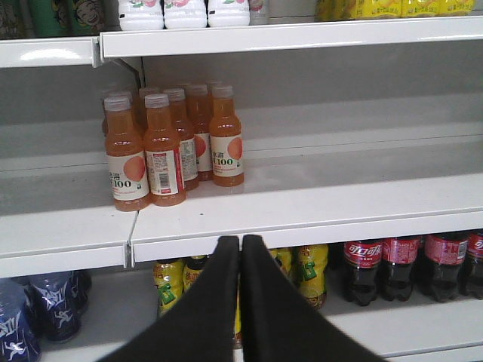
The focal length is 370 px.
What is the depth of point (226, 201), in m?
0.694
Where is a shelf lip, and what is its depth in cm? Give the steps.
Pixel: (119, 44)
Endpoints: (291, 24), (292, 48)
Span in the image = sqrt((292 - 291)^2 + (48 - 24)^2) = 24 px
Real span: about 2.9 cm
Depth = focal length * real span / span in the image = 370 * 2.9 / 24 = 44.7 cm
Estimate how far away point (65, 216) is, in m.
0.667
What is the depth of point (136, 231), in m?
0.607
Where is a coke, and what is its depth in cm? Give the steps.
Pixel: (361, 254)
Endpoints: (345, 272), (376, 272)
Span in the image = 376 - 345 = 31 px
Real span: about 6.5 cm
Depth = focal length * real span / span in the image = 370 * 6.5 / 31 = 77.6 cm
